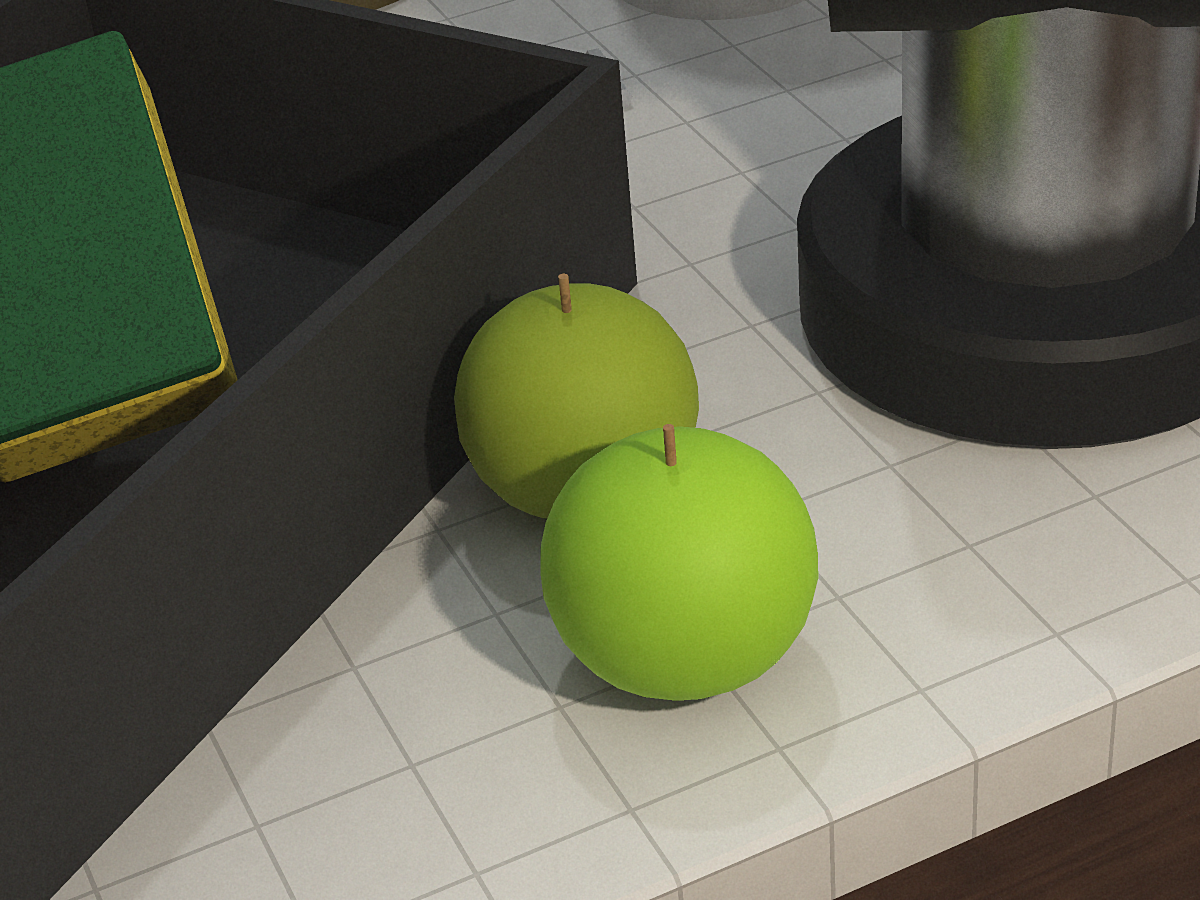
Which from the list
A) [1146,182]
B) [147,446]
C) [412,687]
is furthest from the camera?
[147,446]

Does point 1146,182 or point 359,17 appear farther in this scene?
point 359,17

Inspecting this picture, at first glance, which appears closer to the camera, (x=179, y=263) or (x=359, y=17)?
(x=179, y=263)

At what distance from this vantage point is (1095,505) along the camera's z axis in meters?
0.588

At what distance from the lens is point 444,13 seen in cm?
83.5

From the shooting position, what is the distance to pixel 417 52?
0.669 meters

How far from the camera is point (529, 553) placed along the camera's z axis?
0.591 meters

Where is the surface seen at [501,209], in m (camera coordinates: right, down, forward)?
(-0.026, -0.063, 0.605)

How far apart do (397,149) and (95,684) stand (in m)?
0.244

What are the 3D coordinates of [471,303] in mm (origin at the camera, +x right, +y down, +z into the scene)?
(-34, -39, 604)

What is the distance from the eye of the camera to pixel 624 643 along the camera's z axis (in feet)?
1.682

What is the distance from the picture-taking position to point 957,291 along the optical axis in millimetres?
608

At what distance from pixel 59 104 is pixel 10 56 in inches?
5.63

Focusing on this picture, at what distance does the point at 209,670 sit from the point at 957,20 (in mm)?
241

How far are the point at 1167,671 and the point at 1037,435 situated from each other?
0.085 meters

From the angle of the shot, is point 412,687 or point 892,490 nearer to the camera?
point 412,687

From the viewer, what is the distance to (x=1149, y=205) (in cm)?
59.8

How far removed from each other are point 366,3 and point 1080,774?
0.429 meters

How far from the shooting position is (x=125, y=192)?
1.853 ft

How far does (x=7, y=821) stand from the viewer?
1.607ft

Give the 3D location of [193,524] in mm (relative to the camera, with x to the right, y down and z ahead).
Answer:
(-92, 17, 521)

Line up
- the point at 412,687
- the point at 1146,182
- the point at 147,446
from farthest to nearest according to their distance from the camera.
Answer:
the point at 147,446
the point at 1146,182
the point at 412,687
